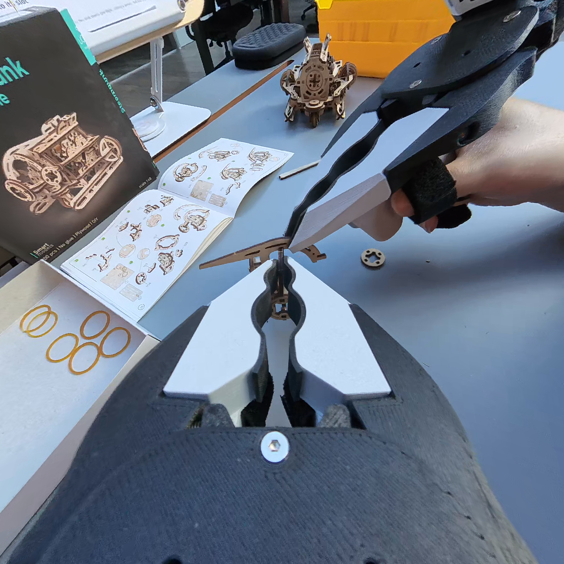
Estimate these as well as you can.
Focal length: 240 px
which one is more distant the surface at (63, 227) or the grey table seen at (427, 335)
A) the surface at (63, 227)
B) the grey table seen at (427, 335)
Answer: A) the surface at (63, 227)
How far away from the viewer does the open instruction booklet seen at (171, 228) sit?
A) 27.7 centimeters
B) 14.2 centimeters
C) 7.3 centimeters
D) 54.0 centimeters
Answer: A) 27.7 centimeters
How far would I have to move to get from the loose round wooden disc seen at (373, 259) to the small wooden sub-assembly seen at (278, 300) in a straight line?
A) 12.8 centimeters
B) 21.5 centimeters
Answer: A) 12.8 centimeters
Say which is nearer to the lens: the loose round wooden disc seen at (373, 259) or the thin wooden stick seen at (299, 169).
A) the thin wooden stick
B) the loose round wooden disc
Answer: B) the loose round wooden disc
